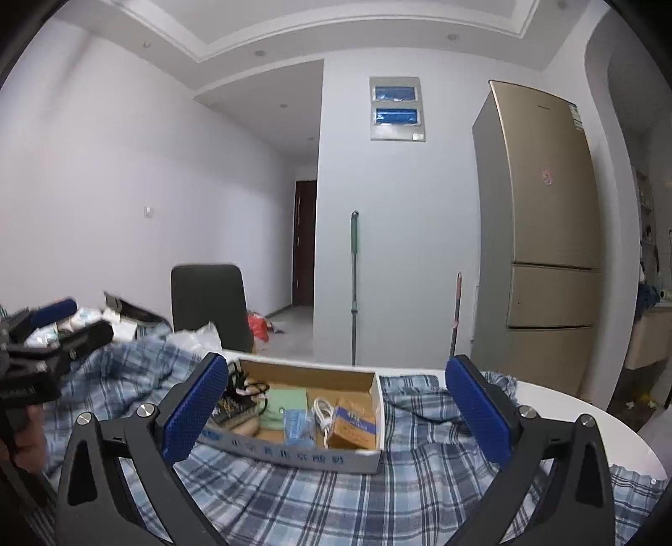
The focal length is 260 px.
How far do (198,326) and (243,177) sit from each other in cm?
220.7

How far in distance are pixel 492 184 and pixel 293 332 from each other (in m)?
2.639

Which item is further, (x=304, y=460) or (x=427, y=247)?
(x=427, y=247)

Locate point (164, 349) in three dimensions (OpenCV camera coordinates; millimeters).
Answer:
(-297, 120, 370)

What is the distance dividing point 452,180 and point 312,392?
1.333 m

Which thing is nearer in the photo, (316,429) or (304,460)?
(304,460)

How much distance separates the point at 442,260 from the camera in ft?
4.299

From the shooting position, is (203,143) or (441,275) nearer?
(441,275)

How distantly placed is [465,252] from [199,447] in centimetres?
140.9

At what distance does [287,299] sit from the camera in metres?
4.201

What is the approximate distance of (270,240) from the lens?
3.505 meters

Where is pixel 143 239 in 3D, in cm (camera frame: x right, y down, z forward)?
(-137.9, -30.0, 147.7)

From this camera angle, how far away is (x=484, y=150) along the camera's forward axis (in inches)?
40.14

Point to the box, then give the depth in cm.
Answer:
[293, 452], 21.6 cm

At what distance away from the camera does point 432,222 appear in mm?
1308

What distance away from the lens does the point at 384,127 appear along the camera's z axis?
130.8 centimetres

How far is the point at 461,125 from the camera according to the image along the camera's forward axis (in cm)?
119.5

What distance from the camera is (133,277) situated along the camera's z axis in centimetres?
140.8
